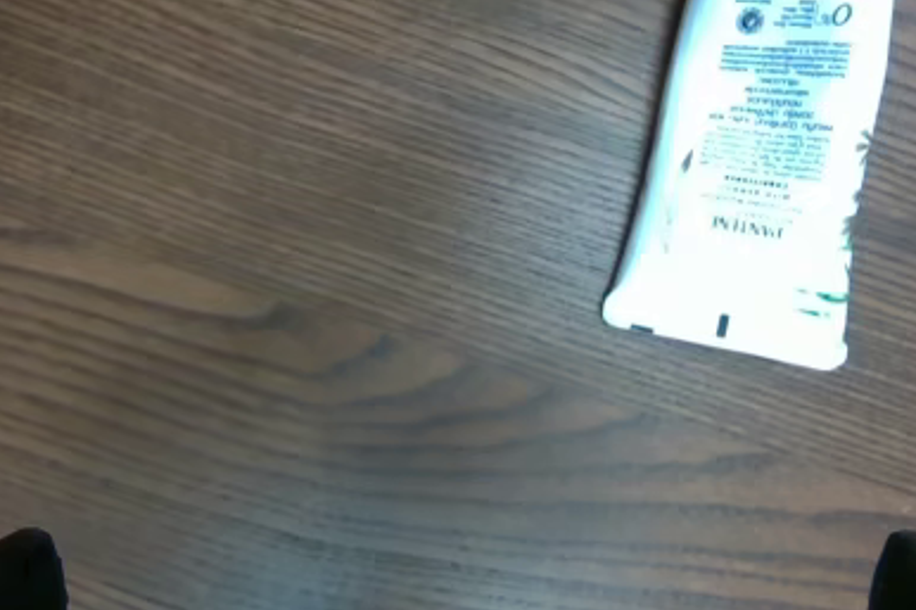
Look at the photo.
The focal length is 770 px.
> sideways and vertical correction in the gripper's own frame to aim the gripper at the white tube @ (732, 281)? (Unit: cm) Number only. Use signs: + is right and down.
[8.7, 2.7]
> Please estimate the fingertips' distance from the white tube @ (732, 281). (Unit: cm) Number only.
17.3
